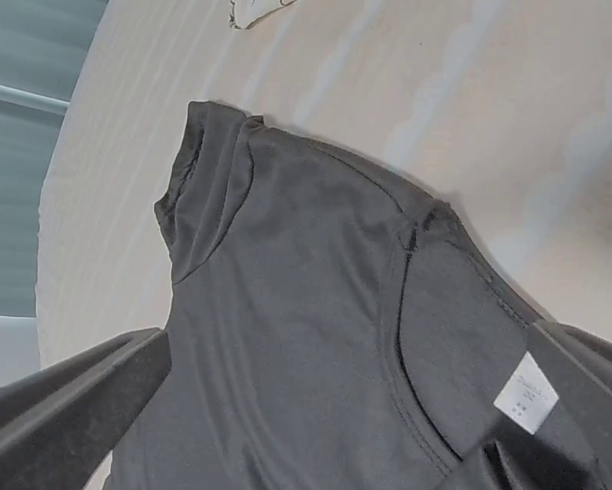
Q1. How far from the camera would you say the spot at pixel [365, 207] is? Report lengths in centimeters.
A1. 20.7 cm.

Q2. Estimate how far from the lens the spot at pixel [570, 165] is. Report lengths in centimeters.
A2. 13.5 cm.

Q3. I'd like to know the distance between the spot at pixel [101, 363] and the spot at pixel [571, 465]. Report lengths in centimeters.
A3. 16.3 cm.

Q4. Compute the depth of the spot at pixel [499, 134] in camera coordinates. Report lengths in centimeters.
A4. 15.7 cm.

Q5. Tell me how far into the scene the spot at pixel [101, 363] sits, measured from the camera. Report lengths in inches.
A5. 3.1 in.

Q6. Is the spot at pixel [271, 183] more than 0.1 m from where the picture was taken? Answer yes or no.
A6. Yes.

